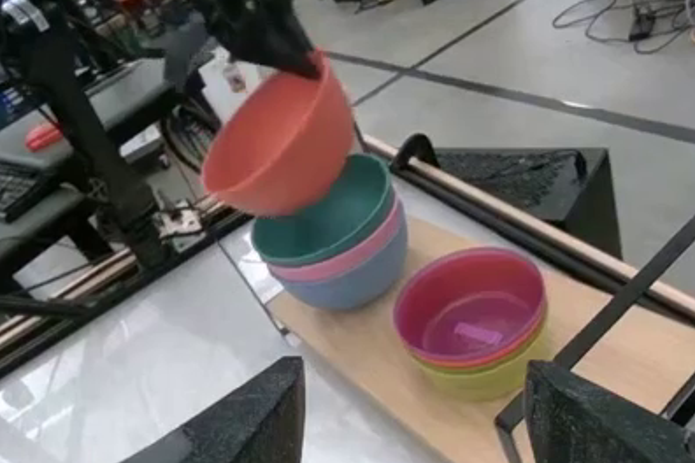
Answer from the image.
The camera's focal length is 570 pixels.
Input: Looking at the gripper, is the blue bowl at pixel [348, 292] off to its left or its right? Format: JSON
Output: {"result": "left"}
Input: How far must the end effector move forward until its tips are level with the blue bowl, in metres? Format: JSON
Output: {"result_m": 0.404}
